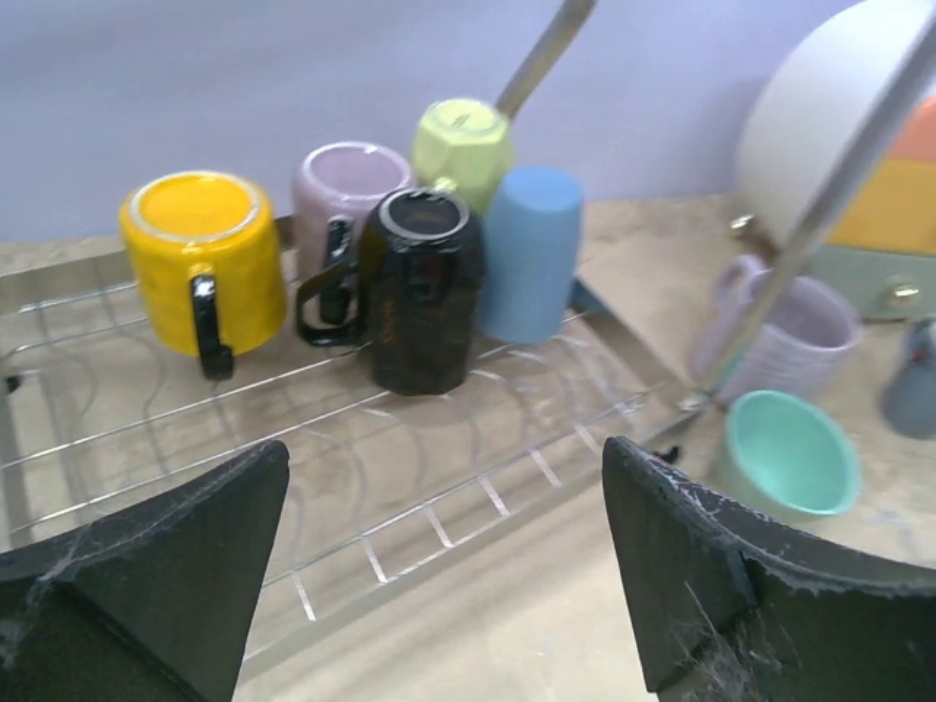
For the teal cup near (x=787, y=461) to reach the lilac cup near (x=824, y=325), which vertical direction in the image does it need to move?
up
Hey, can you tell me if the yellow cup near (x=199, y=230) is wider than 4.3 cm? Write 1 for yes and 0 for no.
1
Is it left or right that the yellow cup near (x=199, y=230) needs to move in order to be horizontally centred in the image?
right
